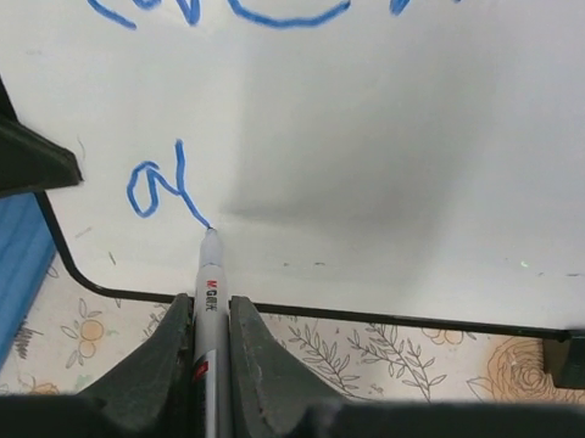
1. In three-dimensional space, how far apart are point (222,299) and point (223,102)? Measure in m. Just the number.
0.068
2. Say how much deeper point (450,336) sits than point (222,299). Measure in m. Just the number.
0.107
3. From the camera's point of view, is point (102,83) more than 0.1 meters away? Write 1 for yes and 0 for no.
1
4. What is the depth value of point (223,102)? Measure in m. Just the number.
0.176
5. What's the depth of point (569,180) in this frame? Measure in m. Just the number.
0.180
6. What's the depth of point (560,162) in this frame? Measure in m. Just the number.
0.176
7. Estimate the true distance between point (210,13) and point (102,83). Measure in m. Just the number.
0.046
8. Guess how far point (210,13) is from the lens. Measure in m. Just the number.
0.158
